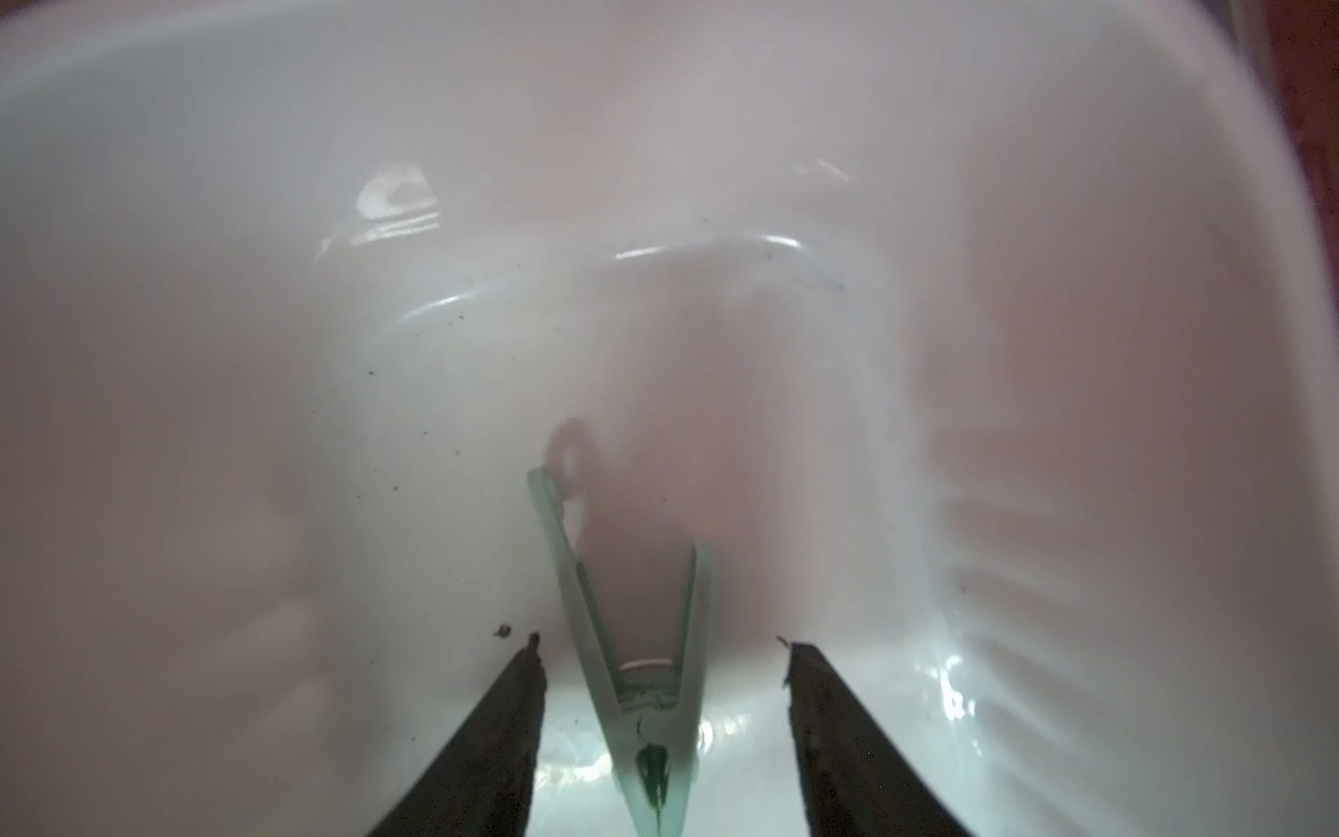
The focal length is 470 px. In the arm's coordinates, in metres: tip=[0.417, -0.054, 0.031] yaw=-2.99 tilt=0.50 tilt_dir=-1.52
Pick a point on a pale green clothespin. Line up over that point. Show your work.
Pale green clothespin: pixel (580, 580)
Going straight down, the gripper lands at: (660, 646)
Error right in the picture ~ -0.019 m
Error up in the picture ~ 0.015 m
Picture right, in the arm's axes = (cos(yaw), sin(yaw)) = (cos(-2.99), sin(-2.99)) = (-0.989, -0.151)
Picture up, in the arm's axes = (-sin(yaw), cos(yaw)) = (0.151, -0.989)
Move = error right * picture right + error up * picture up = -0.019 * (-0.989, -0.151) + 0.015 * (0.151, -0.989) = (0.021, -0.012) m
Goal = tip + move = (0.417, -0.054) + (0.021, -0.012) = (0.438, -0.066) m
Distance to move = sqrt(0.021**2 + (-0.012)**2) = 0.024 m
Lined up before moving (within 0.02 m)? 0.024 >= 0.02, so no
